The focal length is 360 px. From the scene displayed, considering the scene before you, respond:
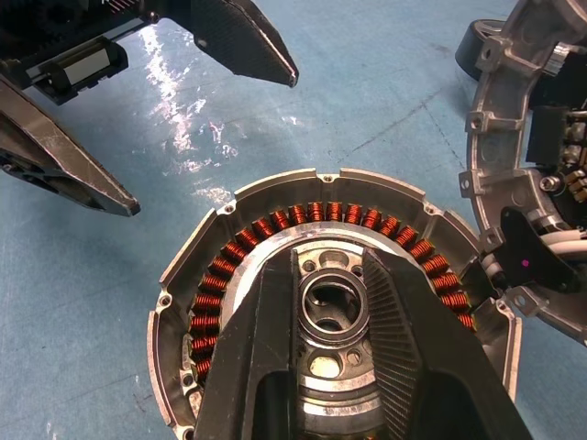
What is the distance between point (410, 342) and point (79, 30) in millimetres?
147

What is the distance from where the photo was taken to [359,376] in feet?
0.279

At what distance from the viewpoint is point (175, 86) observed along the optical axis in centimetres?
20.7

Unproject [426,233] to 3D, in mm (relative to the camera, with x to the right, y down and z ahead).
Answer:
(43, 4, 114)

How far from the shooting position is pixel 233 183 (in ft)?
0.537

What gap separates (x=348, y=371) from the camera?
86 millimetres

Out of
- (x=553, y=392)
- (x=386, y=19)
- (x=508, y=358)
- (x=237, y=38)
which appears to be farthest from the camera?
(x=386, y=19)

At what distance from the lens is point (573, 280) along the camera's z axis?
7.7cm

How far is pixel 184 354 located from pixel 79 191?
5.4 cm

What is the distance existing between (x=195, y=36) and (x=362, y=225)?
10.1 centimetres

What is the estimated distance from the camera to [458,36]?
0.729ft

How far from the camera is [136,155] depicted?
177 millimetres

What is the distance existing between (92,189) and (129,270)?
0.058m

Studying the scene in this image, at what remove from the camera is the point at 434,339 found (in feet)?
0.205

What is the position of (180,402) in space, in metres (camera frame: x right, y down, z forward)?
(-0.026, 0.044, 0.087)

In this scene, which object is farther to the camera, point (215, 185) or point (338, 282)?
point (215, 185)

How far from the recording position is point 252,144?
6.95 inches

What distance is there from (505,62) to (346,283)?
6.8 cm

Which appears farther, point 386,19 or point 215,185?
point 386,19

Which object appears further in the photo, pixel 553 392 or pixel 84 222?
pixel 84 222

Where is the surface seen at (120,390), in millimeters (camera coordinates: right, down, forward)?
(-55, 56, 118)

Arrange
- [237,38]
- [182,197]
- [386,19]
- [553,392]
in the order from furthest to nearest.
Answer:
[386,19] → [182,197] → [237,38] → [553,392]
